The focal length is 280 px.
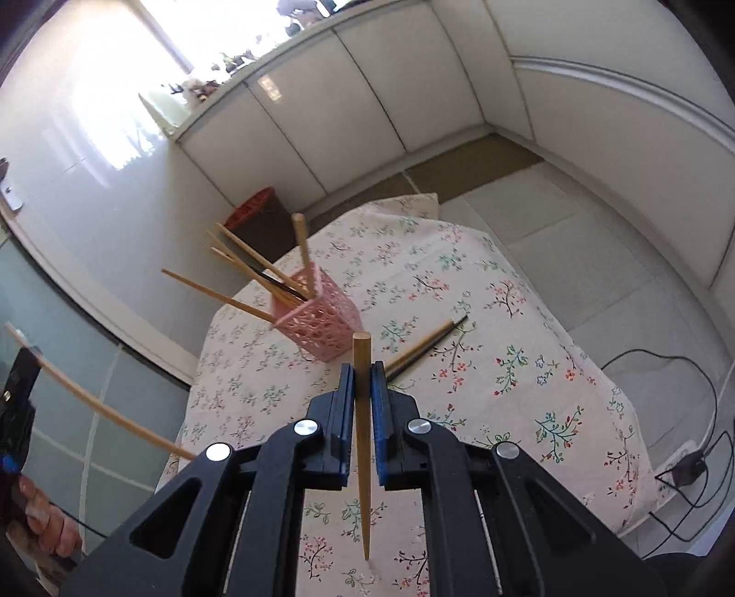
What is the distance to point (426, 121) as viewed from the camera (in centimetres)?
100.4

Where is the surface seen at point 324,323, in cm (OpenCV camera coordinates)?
(-4.5, 2.4, 32.7)

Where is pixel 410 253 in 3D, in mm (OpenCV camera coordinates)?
(74, -76, 426)

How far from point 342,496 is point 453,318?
0.775ft

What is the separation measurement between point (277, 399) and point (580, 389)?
37.5 centimetres

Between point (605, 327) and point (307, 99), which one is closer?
point (605, 327)

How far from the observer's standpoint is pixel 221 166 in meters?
1.031

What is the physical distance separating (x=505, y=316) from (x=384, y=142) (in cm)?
105.7

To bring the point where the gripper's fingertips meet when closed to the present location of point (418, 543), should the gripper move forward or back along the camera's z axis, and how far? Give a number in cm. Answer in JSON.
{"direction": "forward", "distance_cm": 5.2}

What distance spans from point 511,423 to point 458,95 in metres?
1.237

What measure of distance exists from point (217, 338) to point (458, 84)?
126.8 cm

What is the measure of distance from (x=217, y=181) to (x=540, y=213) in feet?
4.181

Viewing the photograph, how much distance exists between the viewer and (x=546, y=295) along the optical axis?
531 millimetres

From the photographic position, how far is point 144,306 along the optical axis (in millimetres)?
596

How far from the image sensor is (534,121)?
2.100 feet

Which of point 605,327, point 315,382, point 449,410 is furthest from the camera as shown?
point 605,327

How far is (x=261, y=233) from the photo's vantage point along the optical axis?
100.8cm

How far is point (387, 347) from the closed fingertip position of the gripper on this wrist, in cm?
21.3

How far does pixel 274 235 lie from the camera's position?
1.046 m

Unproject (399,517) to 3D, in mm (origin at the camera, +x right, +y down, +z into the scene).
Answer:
(35, 200, 207)

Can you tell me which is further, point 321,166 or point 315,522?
point 321,166

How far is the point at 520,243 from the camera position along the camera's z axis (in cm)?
64.8

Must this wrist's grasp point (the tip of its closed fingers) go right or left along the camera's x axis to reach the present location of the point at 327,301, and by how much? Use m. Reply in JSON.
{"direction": "left", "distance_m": 0.040}

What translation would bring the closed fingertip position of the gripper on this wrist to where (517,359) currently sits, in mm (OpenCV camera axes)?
(153, 20, 118)

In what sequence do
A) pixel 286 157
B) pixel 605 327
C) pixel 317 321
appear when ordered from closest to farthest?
1. pixel 317 321
2. pixel 605 327
3. pixel 286 157

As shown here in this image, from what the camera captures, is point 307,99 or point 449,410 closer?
point 449,410

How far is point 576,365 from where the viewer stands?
215 mm
